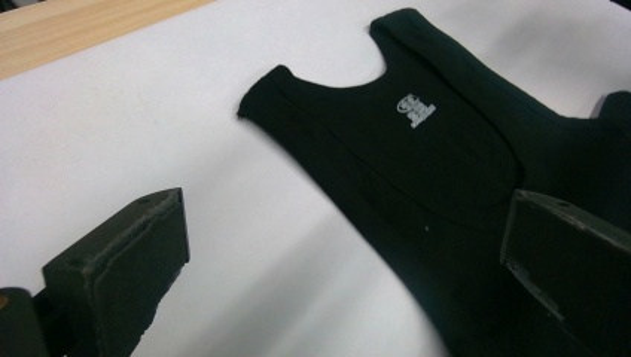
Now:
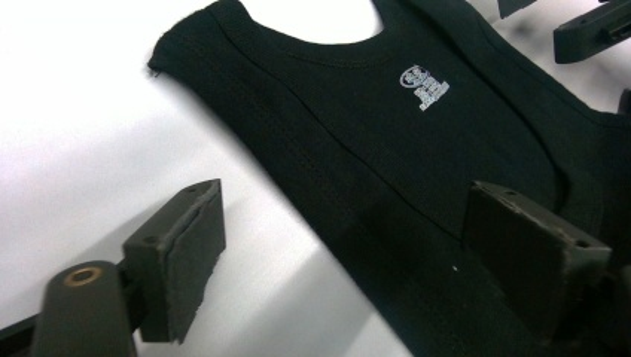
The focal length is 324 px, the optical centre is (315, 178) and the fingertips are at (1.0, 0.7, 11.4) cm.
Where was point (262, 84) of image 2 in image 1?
[304, 120]
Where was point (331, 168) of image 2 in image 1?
[347, 170]
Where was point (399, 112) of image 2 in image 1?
[395, 130]
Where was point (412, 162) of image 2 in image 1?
[403, 164]
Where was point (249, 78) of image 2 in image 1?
[295, 117]
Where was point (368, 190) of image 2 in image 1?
[371, 182]
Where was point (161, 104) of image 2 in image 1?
[245, 137]
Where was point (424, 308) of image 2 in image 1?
[403, 249]
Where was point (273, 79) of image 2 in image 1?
[310, 116]
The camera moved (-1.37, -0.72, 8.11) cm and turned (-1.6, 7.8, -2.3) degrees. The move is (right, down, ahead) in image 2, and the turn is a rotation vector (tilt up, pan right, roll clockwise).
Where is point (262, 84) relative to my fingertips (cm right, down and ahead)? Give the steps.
Same point in image 1: (304, 120)
Lens distortion: small, but the point shifts too little to triangulate reliably
Depth ≈ 13.8 cm
Right of the camera = (x - centre x) * depth / focal length = (262 - 315) * 13.8 / 324 = -2.3 cm
Down from the camera = (y - centre y) * depth / focal length = (84 - 178) * 13.8 / 324 = -4.0 cm
From the fingertips = (right, down, depth) - fingertips = (-2.3, -4.0, 13.8) - (1.0, 0.7, 11.4) = (-3.3, -4.7, 2.4) cm
If I closed now, would that point be between the fingertips? no
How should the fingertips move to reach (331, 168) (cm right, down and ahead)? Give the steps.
Same point in image 1: (347, 170)
Lens distortion: small
Corrected for the turn = (347, 170) rotated by (1.6, -7.8, 2.3) degrees = (303, 161)
Shift in x = 303 - 331 = -28 px
Pixels from centre = 303 - 315 = -12 px
Depth = (focal length * move right - pixels from centre * move ahead) / shift = (324 * (-1.37) - (-12) * 8.11) / (-28) = (-443.88 - (-97.32)) / (-28) = -346.56 / (-28) = 12.4 cm
Right of the camera = (x - centre x) * depth / focal length = (331 - 315) * 12.4 / 324 = 0.6 cm
Down from the camera = (y - centre y) * depth / focal length = (168 - 178) * 12.4 / 324 = -0.4 cm
From the fingertips = (right, down, depth) - fingertips = (0.6, -0.4, 12.4) - (1.0, 0.7, 11.4) = (-0.4, -1.1, 1.0) cm
If I closed now, would that point be between the fingertips? maybe
